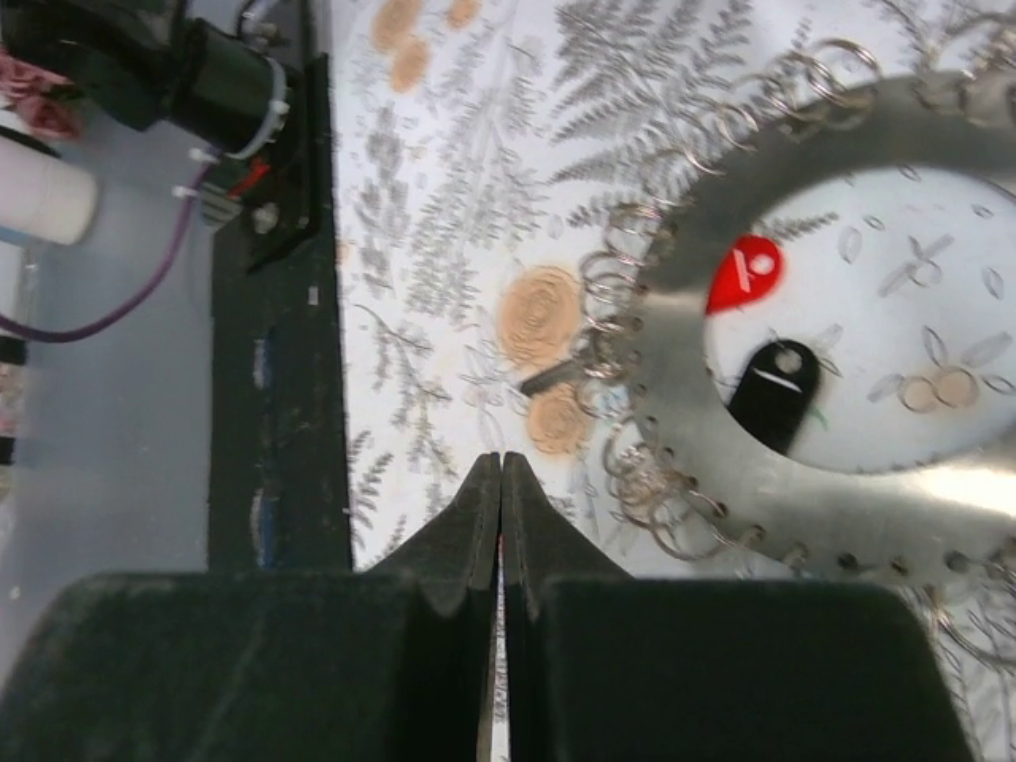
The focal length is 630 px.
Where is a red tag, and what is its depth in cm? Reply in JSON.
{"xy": [750, 273], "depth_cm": 19.0}
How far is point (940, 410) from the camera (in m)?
0.16
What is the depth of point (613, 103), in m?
0.24
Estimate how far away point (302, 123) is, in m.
0.37
